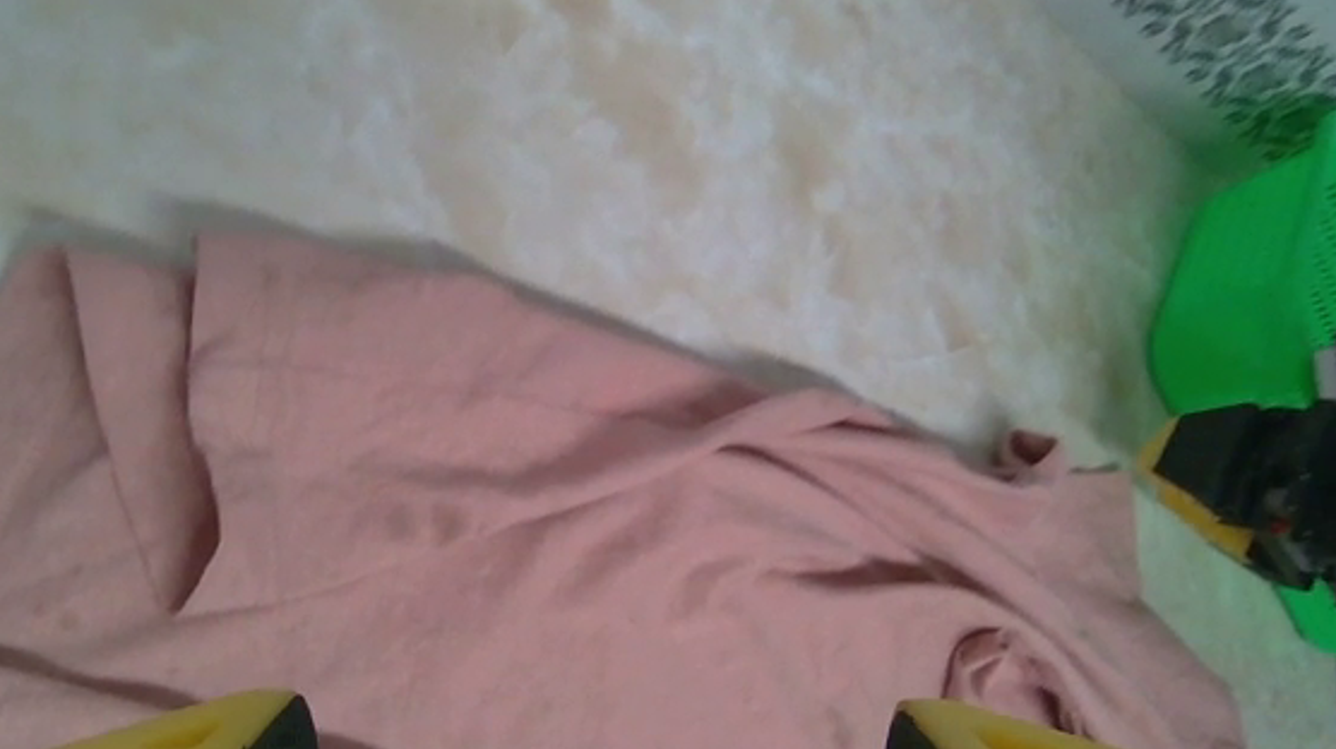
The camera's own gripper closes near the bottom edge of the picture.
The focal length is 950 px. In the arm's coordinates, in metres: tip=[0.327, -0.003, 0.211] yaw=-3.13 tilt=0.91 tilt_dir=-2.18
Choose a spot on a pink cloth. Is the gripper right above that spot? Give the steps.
Pink cloth: at (604, 603)
Going straight down, the gripper lands at: (152, 668)
Gap right in the image ≈ 0.141 m
Gap up in the image ≈ 0.020 m
Image right, in the arm's axes = (cos(yaw), sin(yaw)) = (cos(-3.13), sin(-3.13)) = (-1.000, -0.012)
Image up, in the arm's axes = (-sin(yaw), cos(yaw)) = (0.012, -1.000)
Move = gap right · image right + gap up · image up = 0.141 · (-1.000, -0.012) + 0.020 · (0.012, -1.000) = (-0.141, -0.022) m
New position = tip + move = (0.327, -0.003) + (-0.141, -0.022) = (0.186, -0.025) m
Distance to move = √((-0.141)² + (-0.022)²) = 0.143 m
Lined up (within 0.02 m)? 0.143 ≥ 0.02, so no
